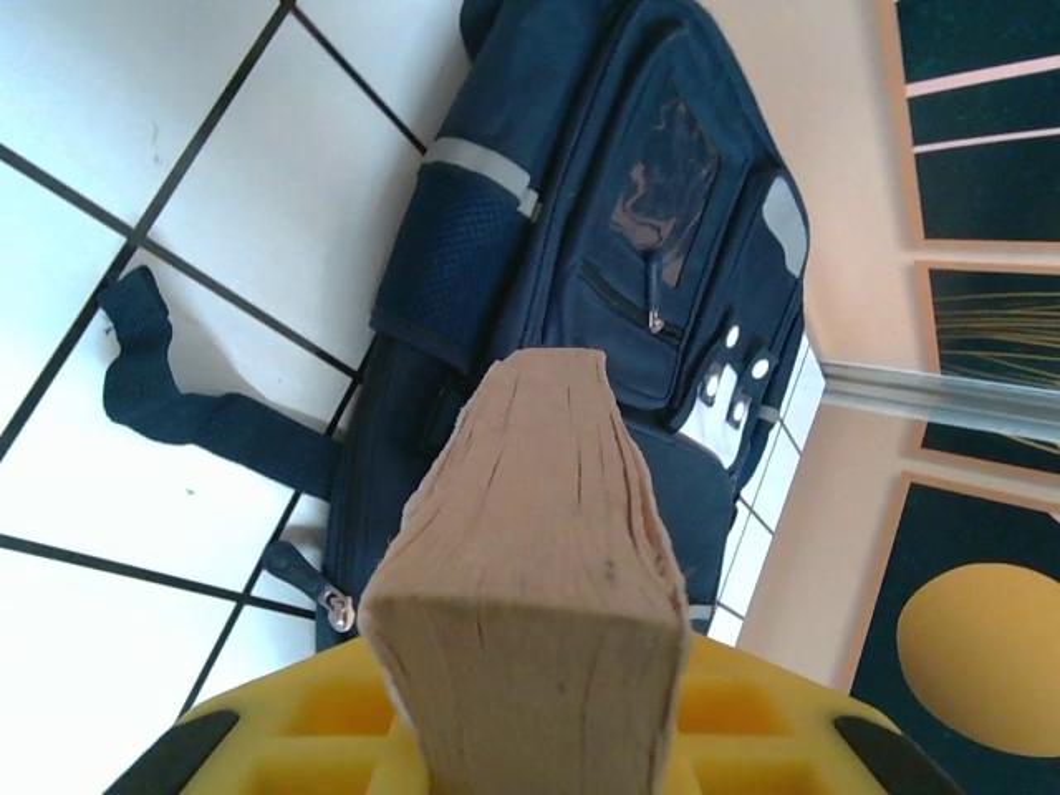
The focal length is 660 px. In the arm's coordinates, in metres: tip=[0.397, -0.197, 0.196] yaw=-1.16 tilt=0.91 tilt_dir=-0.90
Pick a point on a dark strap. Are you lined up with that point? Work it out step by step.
Dark strap: at (244, 431)
Where the gripper would land if it went straight down: (82, 417)
Gap right in the picture ≈ 0.048 m
Gap up in the picture ≈ -0.014 m
Picture right, in the arm's axes = (cos(yaw), sin(yaw)) = (cos(-1.16), sin(-1.16)) = (0.399, -0.917)
Picture up, in the arm's axes = (-sin(yaw), cos(yaw)) = (0.917, 0.399)
Move = gap right × picture right + gap up × picture up = 0.048 × (0.399, -0.917) + (-0.014) × (0.917, 0.399) = (0.006, -0.050) m
New position = tip + move = (0.397, -0.197) + (0.006, -0.050) = (0.403, -0.247) m
Length of the move = √(0.006² + (-0.050)²) = 0.050 m
Lined up (within 0.02 m)? 0.050 ≥ 0.02, so no
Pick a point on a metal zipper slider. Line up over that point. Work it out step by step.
Metal zipper slider: at (282, 558)
Where the gripper would land if it went straight down: (82, 417)
Gap right in the picture ≈ 0.057 m
Gap up in the picture ≈ -0.070 m
Picture right, in the arm's axes = (cos(yaw), sin(yaw)) = (cos(-1.16), sin(-1.16)) = (0.399, -0.917)
Picture up, in the arm's axes = (-sin(yaw), cos(yaw)) = (0.917, 0.399)
Move = gap right × picture right + gap up × picture up = 0.057 × (0.399, -0.917) + (-0.070) × (0.917, 0.399) = (-0.041, -0.080) m
New position = tip + move = (0.397, -0.197) + (-0.041, -0.080) = (0.356, -0.277) m
Length of the move = √((-0.041)² + (-0.080)²) = 0.090 m
Already lined up (within 0.02 m)? 0.090 ≥ 0.02, so no
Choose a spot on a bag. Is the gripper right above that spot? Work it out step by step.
Bag: at (605, 202)
Where the gripper would land if it went straight down: (82, 417)
Gap right in the picture ≈ 0.197 m
Gap up in the picture ≈ 0.068 m
Picture right, in the arm's axes = (cos(yaw), sin(yaw)) = (cos(-1.16), sin(-1.16)) = (0.399, -0.917)
Picture up, in the arm's axes = (-sin(yaw), cos(yaw)) = (0.917, 0.399)
Move = gap right × picture right + gap up × picture up = 0.197 × (0.399, -0.917) + 0.068 × (0.917, 0.399) = (0.141, -0.154) m
New position = tip + move = (0.397, -0.197) + (0.141, -0.154) = (0.538, -0.351) m
Length of the move = √(0.141² + (-0.154)²) = 0.209 m
Lined up (within 0.02 m)? 0.209 ≥ 0.02, so no
